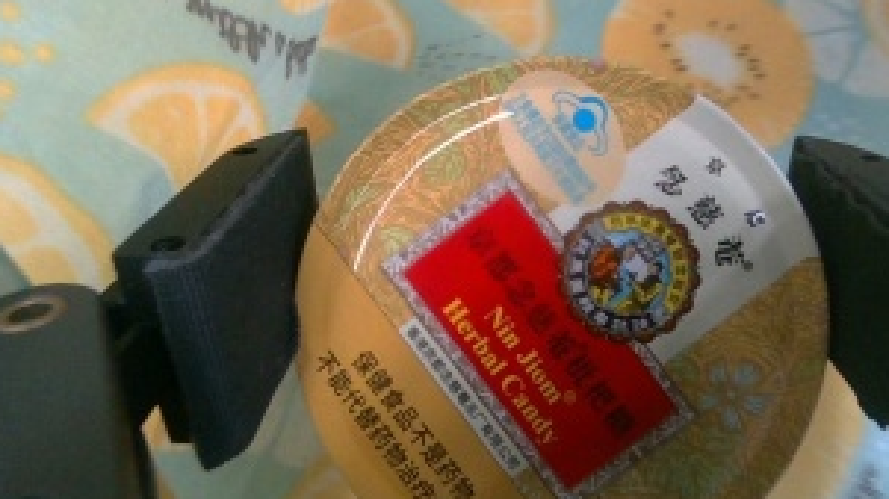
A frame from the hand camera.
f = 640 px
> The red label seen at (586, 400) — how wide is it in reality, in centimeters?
~1.3 centimeters
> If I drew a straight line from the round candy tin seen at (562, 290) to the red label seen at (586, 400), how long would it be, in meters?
~0.013 meters
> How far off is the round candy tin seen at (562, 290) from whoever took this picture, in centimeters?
~7.6 centimeters
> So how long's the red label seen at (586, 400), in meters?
~0.032 meters
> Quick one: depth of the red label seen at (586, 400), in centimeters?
~7.6 centimeters
